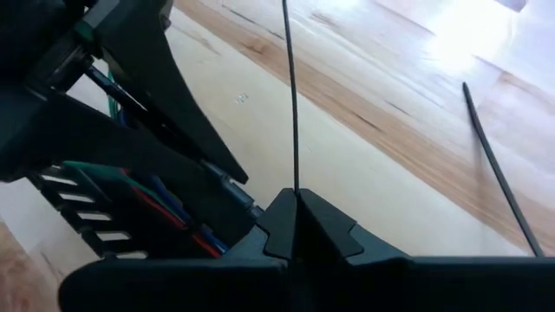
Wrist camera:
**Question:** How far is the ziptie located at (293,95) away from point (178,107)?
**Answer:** around 92mm

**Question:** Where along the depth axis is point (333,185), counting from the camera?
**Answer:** around 159mm

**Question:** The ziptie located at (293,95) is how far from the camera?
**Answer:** around 177mm

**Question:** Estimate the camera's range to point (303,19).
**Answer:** around 197mm

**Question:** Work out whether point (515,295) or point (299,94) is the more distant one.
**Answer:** point (299,94)

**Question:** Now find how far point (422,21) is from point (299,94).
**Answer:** around 99mm

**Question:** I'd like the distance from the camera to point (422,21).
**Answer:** around 187mm

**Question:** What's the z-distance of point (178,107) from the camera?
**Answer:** around 101mm

